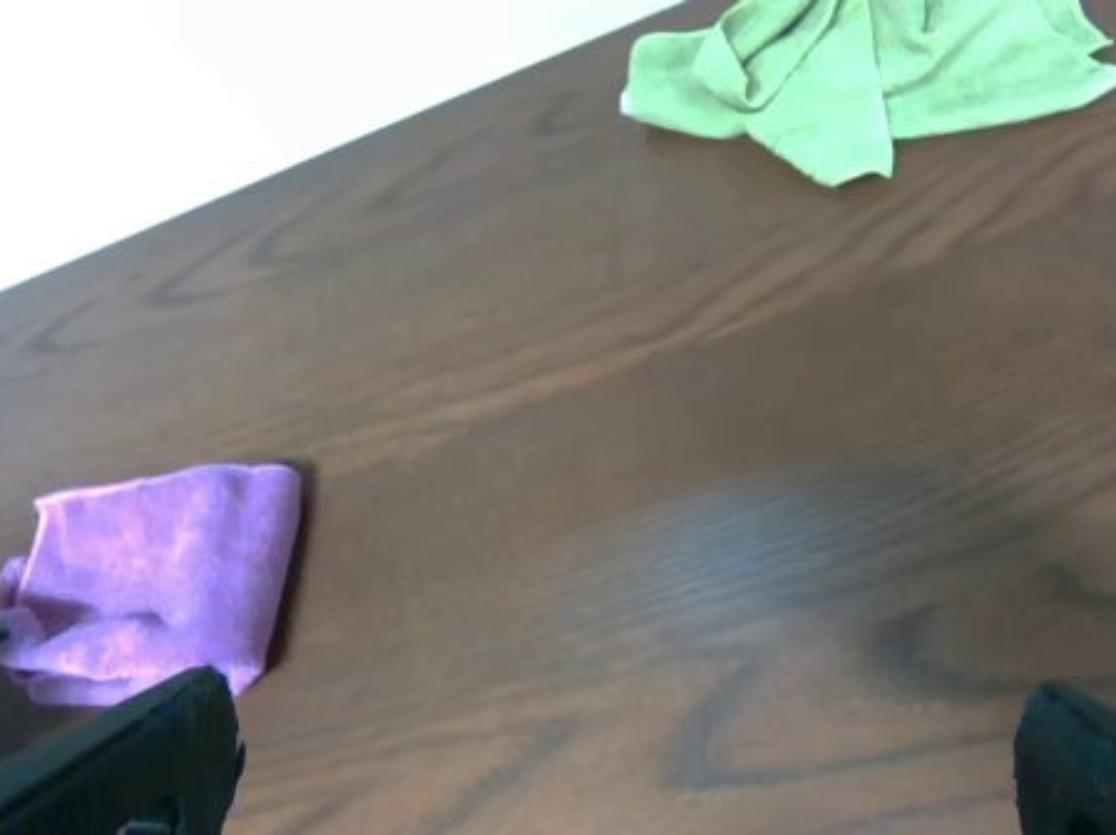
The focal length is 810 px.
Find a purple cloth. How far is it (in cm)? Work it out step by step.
Position in the image: (137, 597)
Opposite edges: (1, 585), (282, 585)
Size in pixels = 282 - 1 = 281 px
Physical size ≈ 15.5 cm
Depth = focal length · physical size / size in pixels = 810 · 15.5 / 281 = 44.7 cm
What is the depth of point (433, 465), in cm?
45.7
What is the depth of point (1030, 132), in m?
0.46
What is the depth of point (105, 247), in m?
0.70
